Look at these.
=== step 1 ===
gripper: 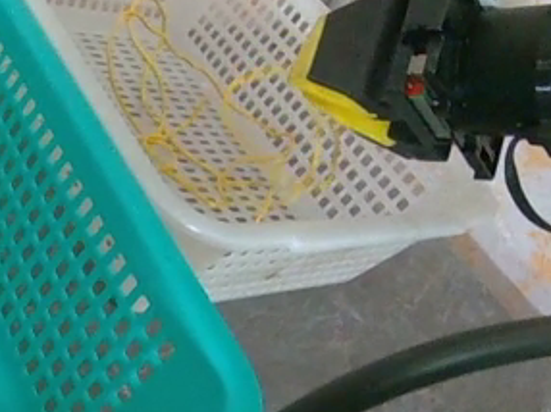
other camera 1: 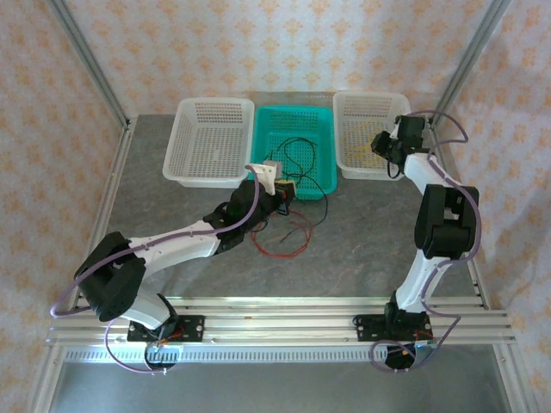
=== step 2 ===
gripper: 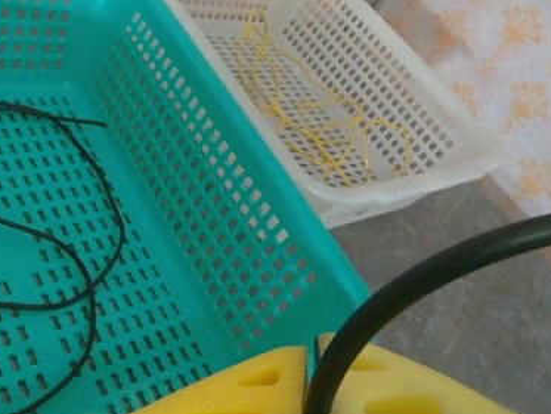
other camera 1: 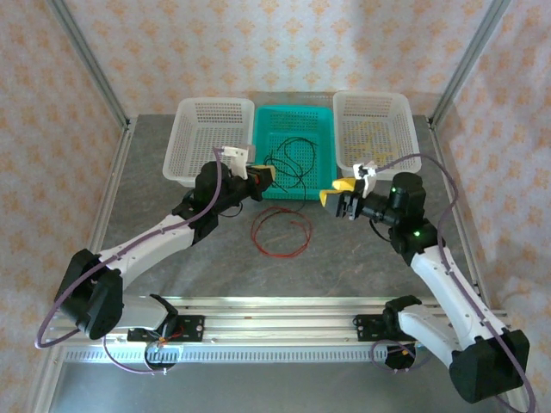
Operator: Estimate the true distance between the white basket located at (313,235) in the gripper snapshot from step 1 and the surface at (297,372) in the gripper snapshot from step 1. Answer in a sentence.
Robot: Between the white basket located at (313,235) in the gripper snapshot from step 1 and the surface at (297,372) in the gripper snapshot from step 1, the distance is 0.123 meters.
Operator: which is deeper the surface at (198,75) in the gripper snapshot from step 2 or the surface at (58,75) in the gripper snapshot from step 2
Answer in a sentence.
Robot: For the surface at (198,75) in the gripper snapshot from step 2 versus the surface at (58,75) in the gripper snapshot from step 2, the deeper object is the surface at (58,75) in the gripper snapshot from step 2.
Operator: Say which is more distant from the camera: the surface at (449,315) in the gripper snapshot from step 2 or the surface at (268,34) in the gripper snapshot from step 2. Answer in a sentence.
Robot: Of the surface at (449,315) in the gripper snapshot from step 2 and the surface at (268,34) in the gripper snapshot from step 2, the more remote from the camera is the surface at (268,34) in the gripper snapshot from step 2.
